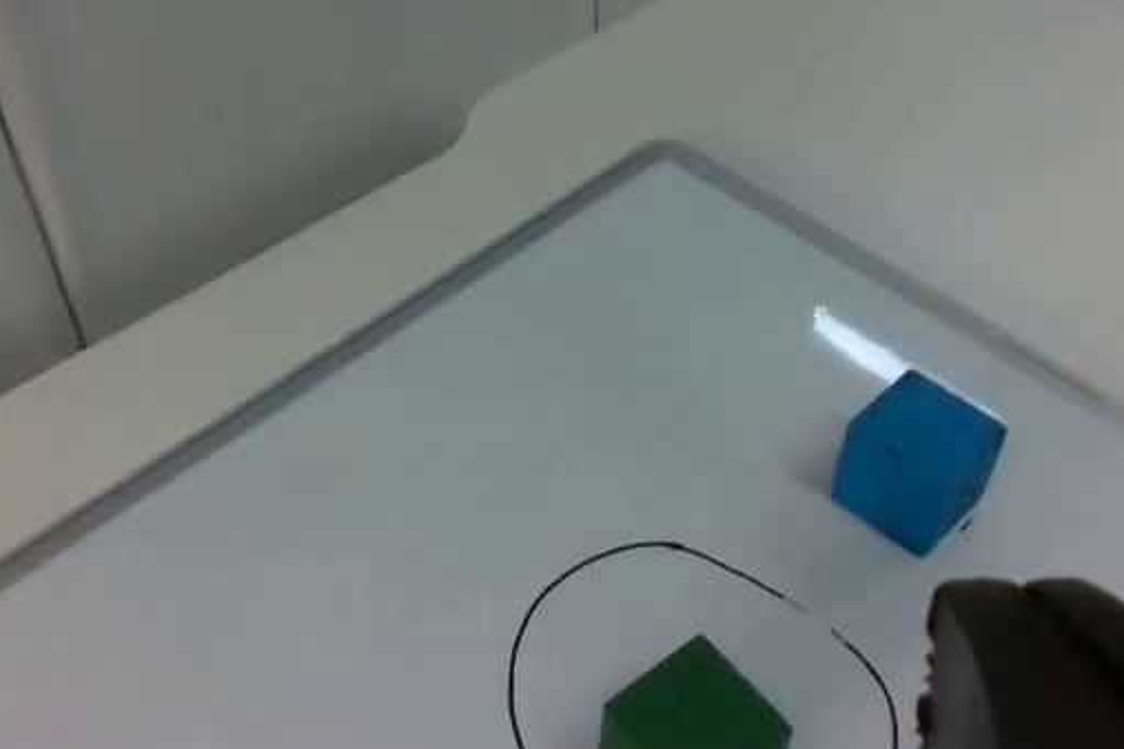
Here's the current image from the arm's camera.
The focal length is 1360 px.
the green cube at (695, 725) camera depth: 19.3 inches
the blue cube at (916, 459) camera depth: 22.6 inches
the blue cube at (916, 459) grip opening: 2.5 inches
